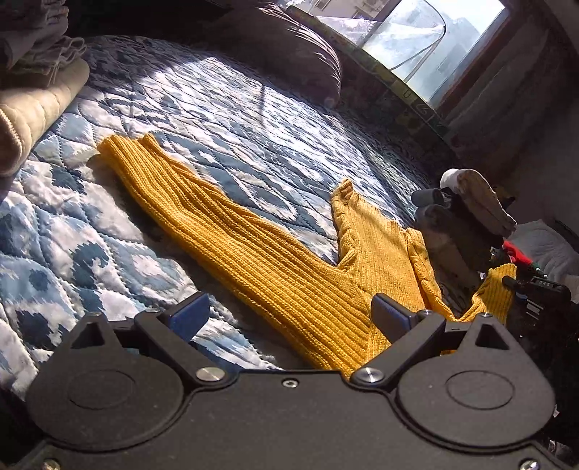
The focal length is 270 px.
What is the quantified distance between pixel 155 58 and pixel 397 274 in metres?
0.627

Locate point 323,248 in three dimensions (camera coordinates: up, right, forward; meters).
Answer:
(-0.017, 0.036, 0.296)

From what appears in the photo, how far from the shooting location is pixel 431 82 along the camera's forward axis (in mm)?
1486

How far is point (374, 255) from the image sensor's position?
0.343 m

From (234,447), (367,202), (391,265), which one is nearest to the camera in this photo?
(234,447)

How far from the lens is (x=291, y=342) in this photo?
7.13 inches

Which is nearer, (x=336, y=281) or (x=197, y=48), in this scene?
(x=336, y=281)

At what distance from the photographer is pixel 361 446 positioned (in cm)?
3.8

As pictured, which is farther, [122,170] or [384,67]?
[384,67]

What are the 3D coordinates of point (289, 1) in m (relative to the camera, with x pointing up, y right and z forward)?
(1.496, -0.007, 1.259)

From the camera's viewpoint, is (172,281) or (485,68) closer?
(172,281)

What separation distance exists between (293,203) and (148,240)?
0.635 ft

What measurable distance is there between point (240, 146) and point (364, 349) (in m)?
0.299

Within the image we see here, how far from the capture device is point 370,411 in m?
0.048

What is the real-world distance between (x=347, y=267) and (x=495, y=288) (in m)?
0.314

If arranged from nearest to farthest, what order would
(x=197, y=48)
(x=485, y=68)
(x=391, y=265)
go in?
1. (x=391, y=265)
2. (x=197, y=48)
3. (x=485, y=68)

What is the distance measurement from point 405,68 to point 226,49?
114.3 centimetres

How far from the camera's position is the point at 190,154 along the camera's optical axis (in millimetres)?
272

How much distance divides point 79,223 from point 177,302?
3.52 inches

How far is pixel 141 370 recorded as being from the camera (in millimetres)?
55

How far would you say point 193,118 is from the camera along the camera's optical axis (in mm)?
343

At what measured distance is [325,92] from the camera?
45.20 inches

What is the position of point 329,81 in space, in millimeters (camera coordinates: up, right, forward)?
(713, 182, 1122)
